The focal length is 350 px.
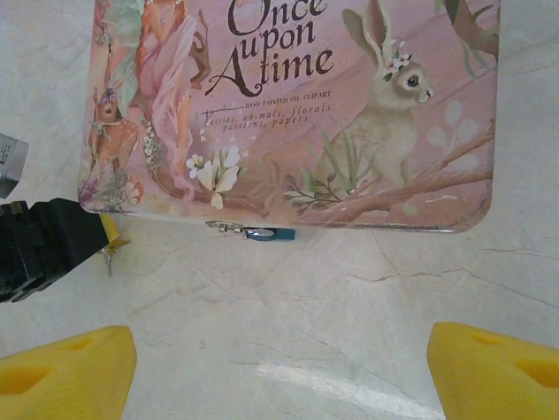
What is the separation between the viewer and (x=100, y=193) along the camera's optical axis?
225 millimetres

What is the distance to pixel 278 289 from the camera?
25.5 centimetres

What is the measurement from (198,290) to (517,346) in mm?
250

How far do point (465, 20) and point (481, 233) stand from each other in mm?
116

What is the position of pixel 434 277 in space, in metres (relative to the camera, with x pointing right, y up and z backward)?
(0.092, -0.040, -0.205)

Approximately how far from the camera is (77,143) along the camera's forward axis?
391 millimetres

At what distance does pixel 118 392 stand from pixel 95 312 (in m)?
0.316

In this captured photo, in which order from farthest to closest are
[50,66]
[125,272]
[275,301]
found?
1. [50,66]
2. [125,272]
3. [275,301]

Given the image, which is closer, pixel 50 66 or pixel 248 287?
pixel 248 287

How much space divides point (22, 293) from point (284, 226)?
0.241m

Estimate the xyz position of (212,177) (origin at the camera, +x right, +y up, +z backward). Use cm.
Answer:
(-3.5, 1.7, -18.1)

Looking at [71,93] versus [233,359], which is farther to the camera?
[71,93]

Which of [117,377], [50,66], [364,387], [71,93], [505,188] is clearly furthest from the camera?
[50,66]

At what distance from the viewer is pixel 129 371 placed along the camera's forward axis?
0.302 ft

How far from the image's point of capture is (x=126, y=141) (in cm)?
21.8

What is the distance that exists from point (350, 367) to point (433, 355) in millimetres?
148

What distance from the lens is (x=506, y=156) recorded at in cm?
19.2

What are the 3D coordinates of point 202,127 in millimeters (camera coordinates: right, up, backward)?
(-42, 45, -189)

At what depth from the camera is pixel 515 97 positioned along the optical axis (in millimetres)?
191

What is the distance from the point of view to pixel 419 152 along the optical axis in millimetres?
133

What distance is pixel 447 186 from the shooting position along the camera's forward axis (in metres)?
0.127

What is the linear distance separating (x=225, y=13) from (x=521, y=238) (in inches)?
7.84

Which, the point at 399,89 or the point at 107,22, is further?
the point at 107,22
